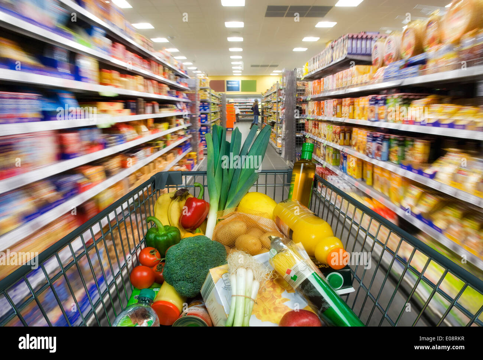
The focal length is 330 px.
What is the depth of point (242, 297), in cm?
62.4
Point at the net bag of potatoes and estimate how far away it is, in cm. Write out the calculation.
Pixel: (245, 231)
Edge pixels: (214, 228), (282, 235)
Span in the image = √((282 − 214)² + (235 − 228)²) = 68 px
Physical span ≈ 18.9 cm
Depth = focal length × physical span / span in the image = 330 × 18.9 / 68 = 91.7 cm
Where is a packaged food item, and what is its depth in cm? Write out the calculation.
Pixel: (310, 283)
Edge pixels: (271, 240), (350, 325)
Span in the image = √((350 − 271)² + (325 − 240)²) = 116 px
Physical span ≈ 23.3 cm
Depth = focal length × physical span / span in the image = 330 × 23.3 / 116 = 66.3 cm
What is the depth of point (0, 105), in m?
0.991
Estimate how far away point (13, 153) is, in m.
1.061
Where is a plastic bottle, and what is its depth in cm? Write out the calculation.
Pixel: (302, 176)
Edge pixels: (300, 202), (308, 142)
Span in the image = √((308 − 300)² + (202 − 142)²) = 61 px
Physical span ≈ 19.3 cm
Depth = focal length × physical span / span in the image = 330 × 19.3 / 61 = 104.4 cm
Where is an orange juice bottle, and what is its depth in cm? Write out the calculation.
Pixel: (301, 224)
Edge pixels: (275, 206), (322, 240)
Span in the image = √((322 − 275)² + (240 − 206)²) = 58 px
Physical span ≈ 15.3 cm
Depth = focal length × physical span / span in the image = 330 × 15.3 / 58 = 87.1 cm
